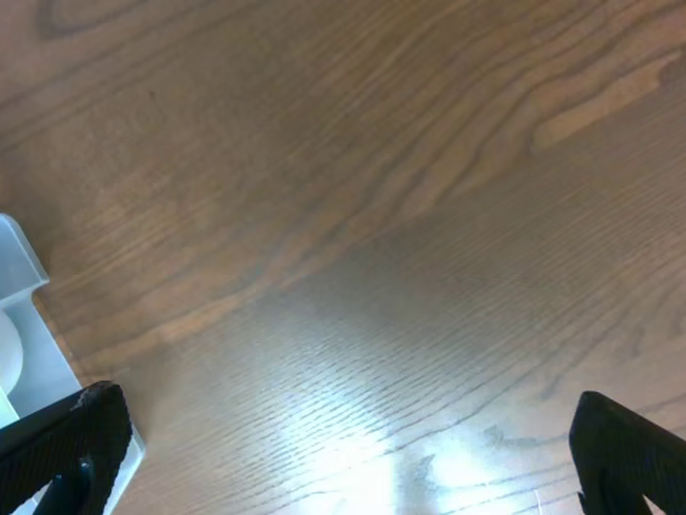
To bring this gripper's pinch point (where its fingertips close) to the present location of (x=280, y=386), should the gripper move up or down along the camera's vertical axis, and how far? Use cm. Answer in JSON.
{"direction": "down", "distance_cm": 7.1}

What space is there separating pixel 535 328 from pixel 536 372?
3.7cm

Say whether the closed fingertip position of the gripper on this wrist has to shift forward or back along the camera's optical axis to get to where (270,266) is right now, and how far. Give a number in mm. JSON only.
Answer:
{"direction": "forward", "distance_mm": 269}

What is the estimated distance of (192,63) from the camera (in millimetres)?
343

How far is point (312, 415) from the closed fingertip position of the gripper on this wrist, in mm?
303

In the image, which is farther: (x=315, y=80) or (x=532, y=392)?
(x=532, y=392)

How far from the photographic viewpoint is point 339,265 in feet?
1.184

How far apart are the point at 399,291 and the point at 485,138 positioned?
0.131 metres

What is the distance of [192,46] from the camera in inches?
13.43

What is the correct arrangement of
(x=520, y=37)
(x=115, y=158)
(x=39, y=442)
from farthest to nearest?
(x=115, y=158) > (x=520, y=37) > (x=39, y=442)

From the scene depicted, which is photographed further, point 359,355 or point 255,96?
point 359,355

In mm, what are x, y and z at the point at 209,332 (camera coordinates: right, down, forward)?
(-108, 60, 374)

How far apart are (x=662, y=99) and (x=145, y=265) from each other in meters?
0.409

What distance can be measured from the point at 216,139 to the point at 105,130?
8.7 centimetres

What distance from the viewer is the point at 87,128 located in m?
0.353

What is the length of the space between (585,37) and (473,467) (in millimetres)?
341

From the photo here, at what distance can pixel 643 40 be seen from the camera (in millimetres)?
327

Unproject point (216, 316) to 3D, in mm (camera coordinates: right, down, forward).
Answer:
(-101, 47, 372)

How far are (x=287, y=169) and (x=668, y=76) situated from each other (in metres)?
0.284

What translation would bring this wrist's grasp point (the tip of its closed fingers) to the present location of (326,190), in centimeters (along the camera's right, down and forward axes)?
(-1.2, -8.5, 25.8)

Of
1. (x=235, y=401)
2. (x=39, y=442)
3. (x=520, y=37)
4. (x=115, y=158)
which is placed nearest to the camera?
(x=39, y=442)

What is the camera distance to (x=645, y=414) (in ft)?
1.209

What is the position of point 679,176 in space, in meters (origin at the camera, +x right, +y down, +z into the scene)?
(0.249, -0.060, 0.340)

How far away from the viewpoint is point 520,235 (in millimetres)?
351

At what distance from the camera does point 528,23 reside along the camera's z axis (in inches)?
12.94

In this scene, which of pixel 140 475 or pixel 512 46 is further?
pixel 140 475

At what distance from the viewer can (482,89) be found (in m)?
0.337
